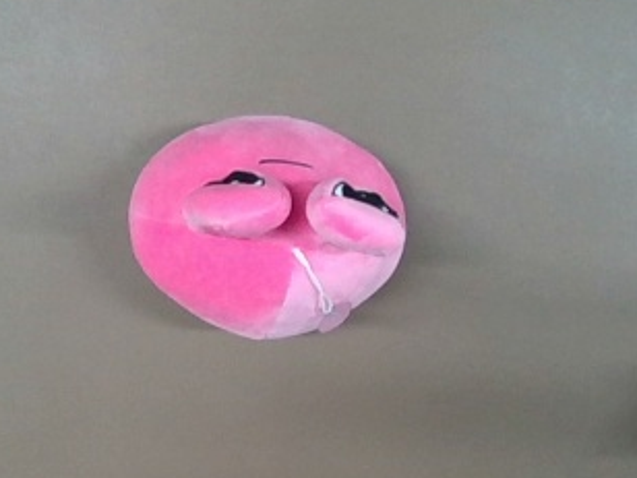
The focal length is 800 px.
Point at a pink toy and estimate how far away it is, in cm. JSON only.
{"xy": [265, 218], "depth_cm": 43.7}
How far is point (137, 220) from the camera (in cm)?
54.3
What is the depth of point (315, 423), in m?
0.642
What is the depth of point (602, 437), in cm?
63.8
